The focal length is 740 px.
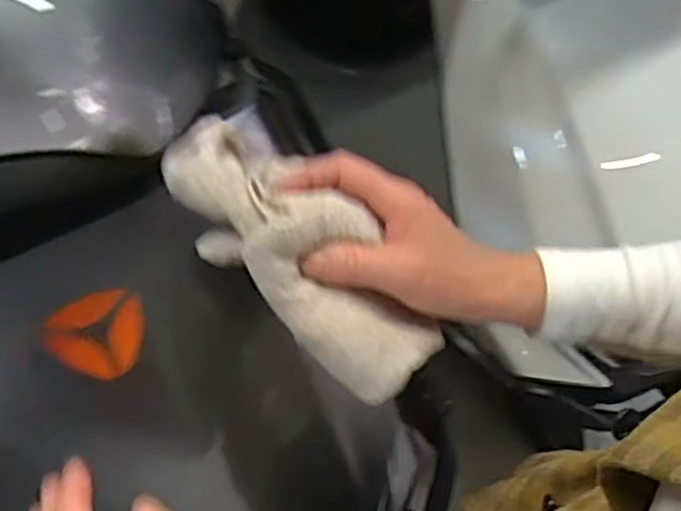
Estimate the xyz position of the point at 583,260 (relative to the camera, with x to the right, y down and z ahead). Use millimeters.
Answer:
(150, 3, 445)

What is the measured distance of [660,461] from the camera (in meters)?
0.27

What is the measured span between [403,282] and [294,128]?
884 millimetres

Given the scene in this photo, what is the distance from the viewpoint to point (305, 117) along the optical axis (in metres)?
1.26

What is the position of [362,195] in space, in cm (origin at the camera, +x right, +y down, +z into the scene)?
(1.3, -3.5, 43.3)

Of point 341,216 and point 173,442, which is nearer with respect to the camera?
point 341,216

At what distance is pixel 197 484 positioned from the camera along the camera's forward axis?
27.44 inches

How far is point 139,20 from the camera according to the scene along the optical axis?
0.58 metres

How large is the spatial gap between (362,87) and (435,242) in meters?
0.85

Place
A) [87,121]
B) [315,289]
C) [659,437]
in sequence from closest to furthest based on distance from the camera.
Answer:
[659,437], [315,289], [87,121]

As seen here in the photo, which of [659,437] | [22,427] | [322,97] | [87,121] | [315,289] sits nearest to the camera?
[659,437]

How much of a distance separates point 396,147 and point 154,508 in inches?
38.86

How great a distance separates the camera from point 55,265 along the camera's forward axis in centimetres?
64.6

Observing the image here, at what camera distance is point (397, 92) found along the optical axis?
47.33 inches

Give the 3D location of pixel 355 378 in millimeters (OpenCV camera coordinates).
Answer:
(9, 69, 418)

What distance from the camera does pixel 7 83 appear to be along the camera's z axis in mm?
414

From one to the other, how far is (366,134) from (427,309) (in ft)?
2.89

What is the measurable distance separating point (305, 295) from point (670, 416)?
0.652ft

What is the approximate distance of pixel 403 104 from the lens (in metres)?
1.22

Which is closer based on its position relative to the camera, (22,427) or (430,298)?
(430,298)

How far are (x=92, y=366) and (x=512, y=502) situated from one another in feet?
0.96

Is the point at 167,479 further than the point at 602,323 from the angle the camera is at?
Yes

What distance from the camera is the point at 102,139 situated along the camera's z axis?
17.74 inches
